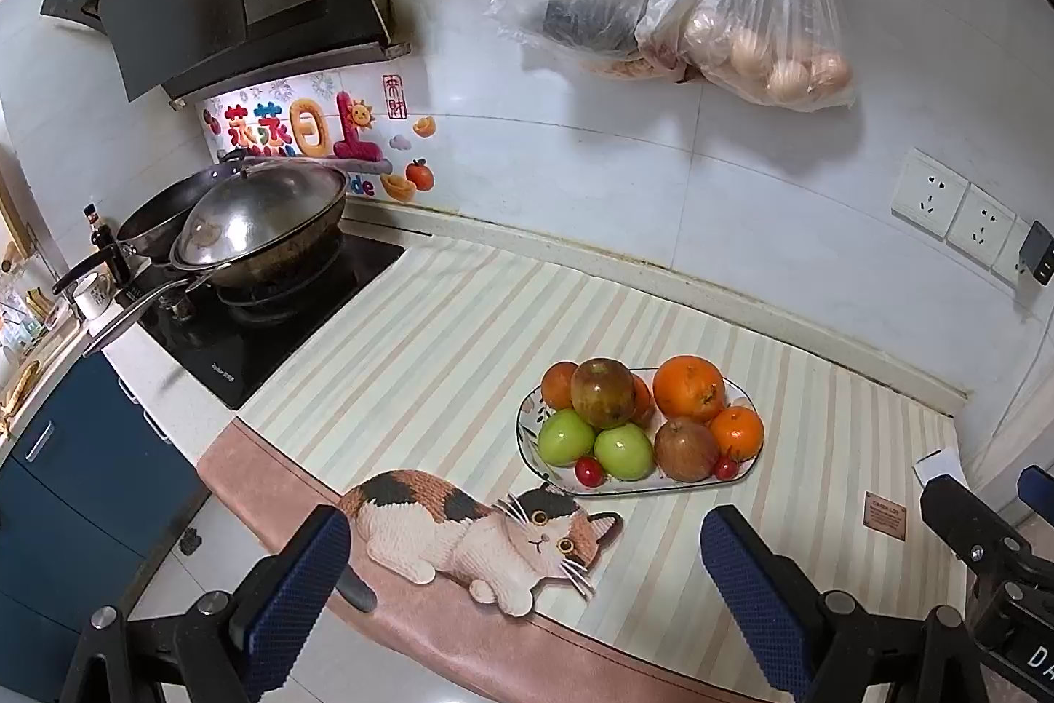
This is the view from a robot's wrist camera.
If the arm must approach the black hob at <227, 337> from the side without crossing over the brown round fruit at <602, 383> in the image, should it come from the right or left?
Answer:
Left
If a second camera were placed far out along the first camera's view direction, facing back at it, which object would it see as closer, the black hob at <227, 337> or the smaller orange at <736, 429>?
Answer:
The black hob
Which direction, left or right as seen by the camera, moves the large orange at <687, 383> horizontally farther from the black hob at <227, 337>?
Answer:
Right
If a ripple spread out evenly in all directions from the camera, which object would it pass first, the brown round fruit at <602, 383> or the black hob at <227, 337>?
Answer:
The brown round fruit
